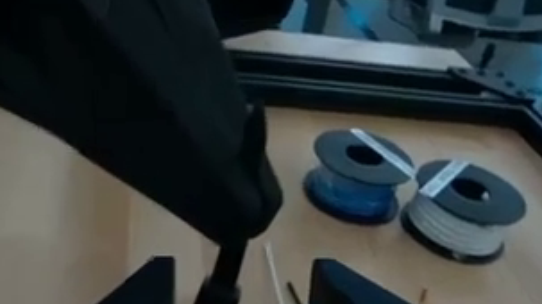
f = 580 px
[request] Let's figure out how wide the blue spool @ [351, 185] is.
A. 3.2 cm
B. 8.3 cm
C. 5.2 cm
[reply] C
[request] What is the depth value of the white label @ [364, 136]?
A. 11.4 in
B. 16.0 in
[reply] B
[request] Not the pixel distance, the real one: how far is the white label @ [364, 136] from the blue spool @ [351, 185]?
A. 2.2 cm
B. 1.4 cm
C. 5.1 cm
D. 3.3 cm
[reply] C
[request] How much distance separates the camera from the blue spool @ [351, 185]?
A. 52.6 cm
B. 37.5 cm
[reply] B
